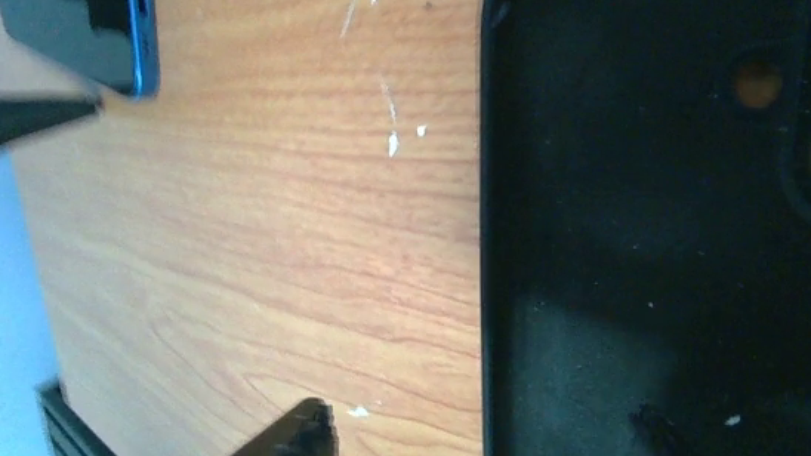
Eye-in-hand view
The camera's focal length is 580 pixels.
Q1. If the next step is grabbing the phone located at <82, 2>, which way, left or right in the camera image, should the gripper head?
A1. Left

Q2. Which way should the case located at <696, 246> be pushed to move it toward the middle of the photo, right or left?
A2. Left

